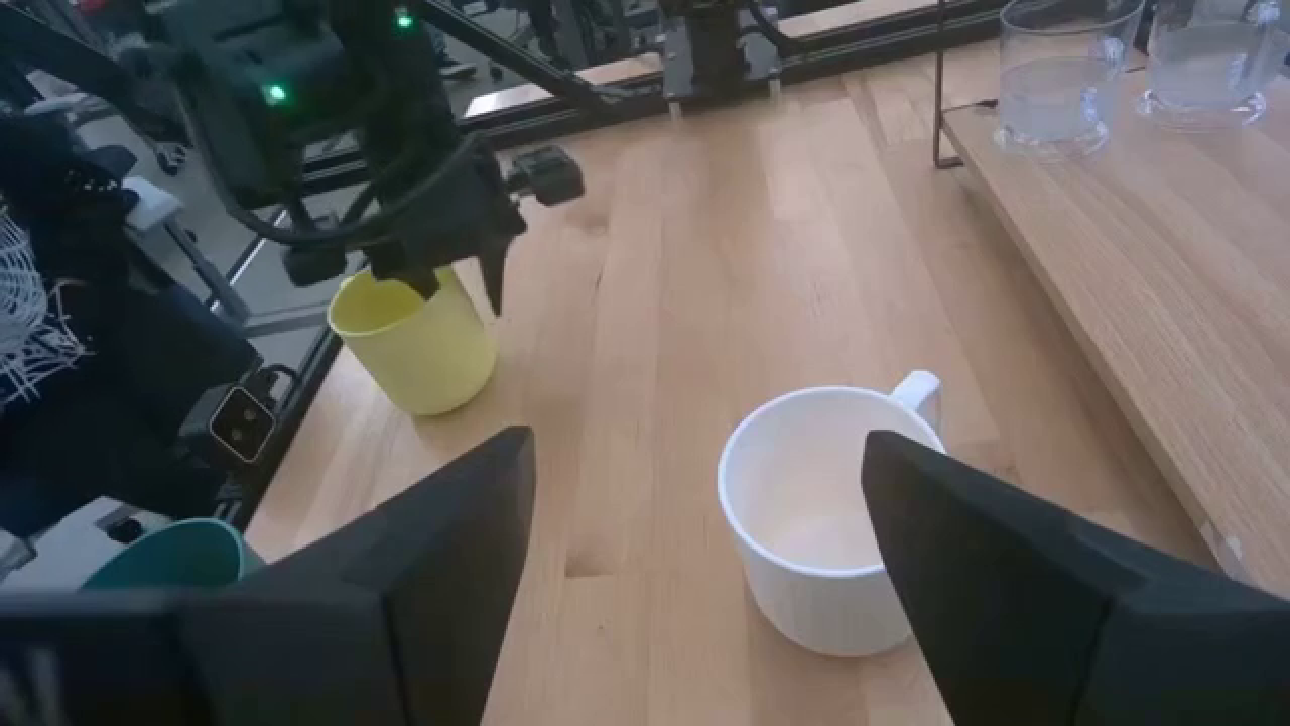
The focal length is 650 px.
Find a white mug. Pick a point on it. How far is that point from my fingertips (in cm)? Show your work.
Where the fingertips would meet: at (705, 469), depth ≈ 10.9 cm
White mug: at (827, 513), depth ≈ 30.8 cm
Ahead = object depth − fingertip depth = 30.8 − 10.9 = 19.9 cm
Right of the fingertips ≈ 7.8 cm
Down from the fingertips ≈ 5.5 cm
Distance = √(ahead² + right² + down²) = √(19.9² + 7.8² + 5.5²) = 22.1 cm
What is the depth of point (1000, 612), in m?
0.073
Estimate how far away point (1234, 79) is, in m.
0.390
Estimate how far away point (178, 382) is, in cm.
47.7
